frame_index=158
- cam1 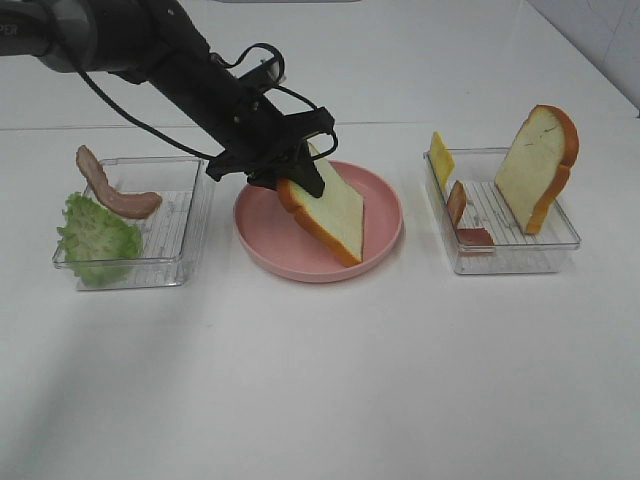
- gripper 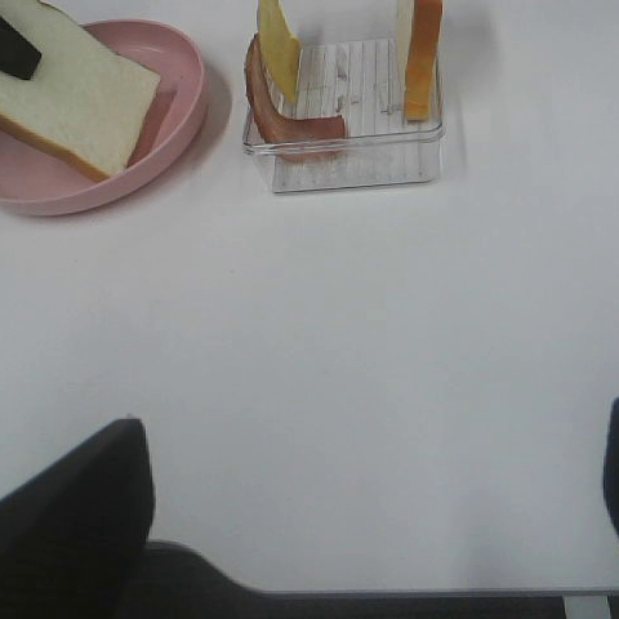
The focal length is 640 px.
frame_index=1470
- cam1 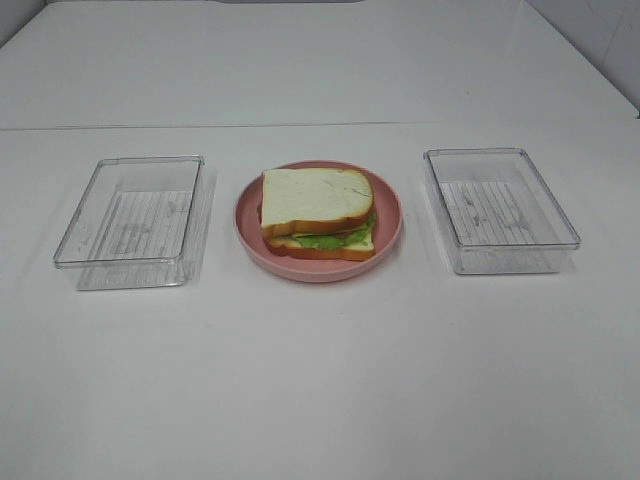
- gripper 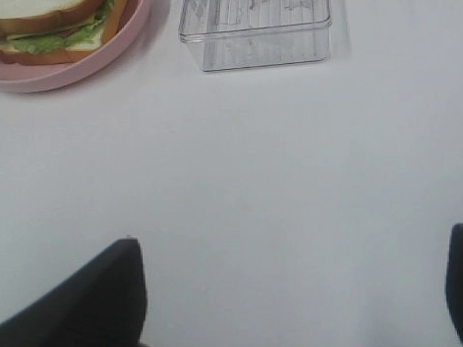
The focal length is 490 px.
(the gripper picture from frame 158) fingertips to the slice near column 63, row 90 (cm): 43.2
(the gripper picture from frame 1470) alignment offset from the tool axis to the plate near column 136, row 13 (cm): 13.7 left and 1.6 up
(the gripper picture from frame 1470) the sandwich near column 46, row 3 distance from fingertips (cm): 43.4
